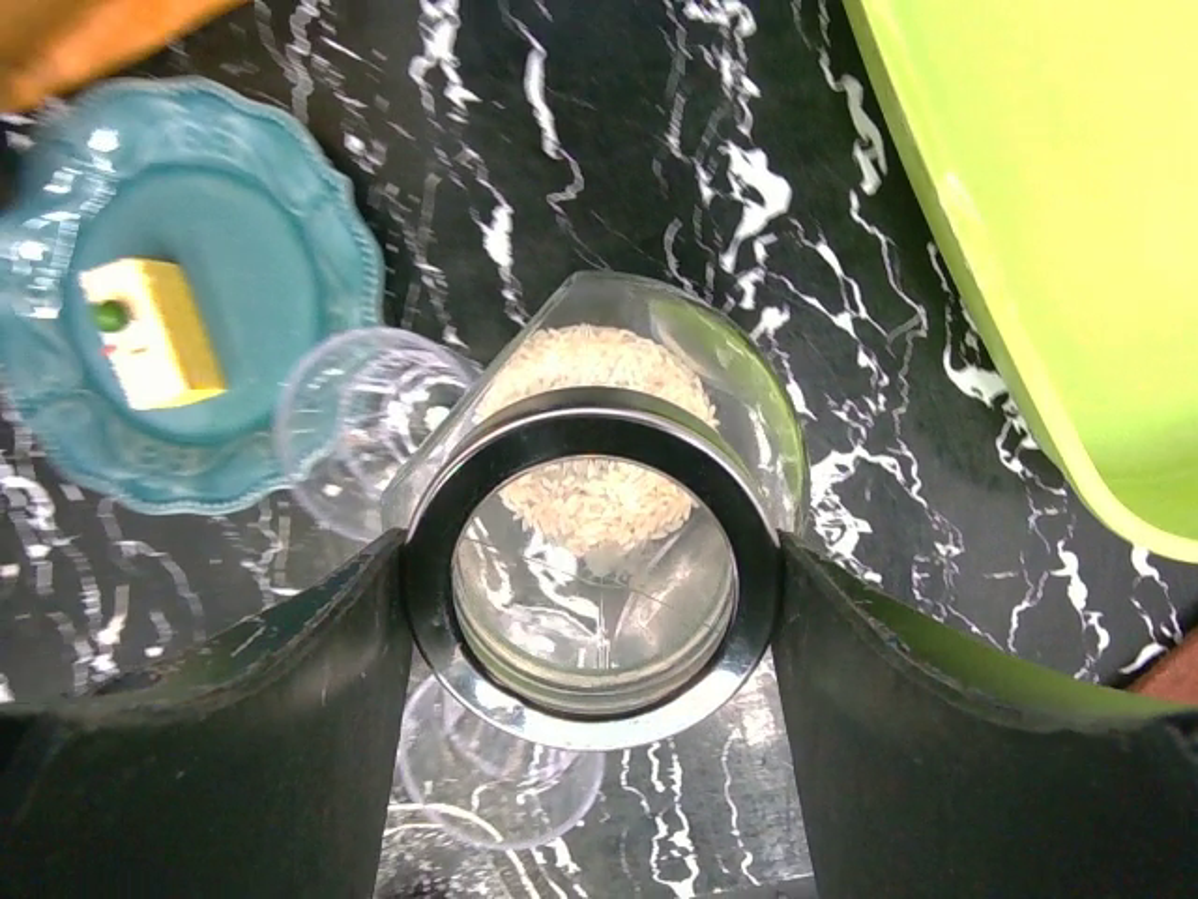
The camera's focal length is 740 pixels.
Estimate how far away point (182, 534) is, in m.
0.385
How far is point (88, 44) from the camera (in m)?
0.346
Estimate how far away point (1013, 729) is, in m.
0.060
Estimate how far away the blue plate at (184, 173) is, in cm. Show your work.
Real size: about 20.6 cm
Edges: (64, 474), (274, 112)
Size in the image = sqrt((274 - 64)^2 + (474 - 112)^2) = 419 px
Depth = focal length * real size / size in the image = 740 * 20.6 / 419 = 36.4 cm
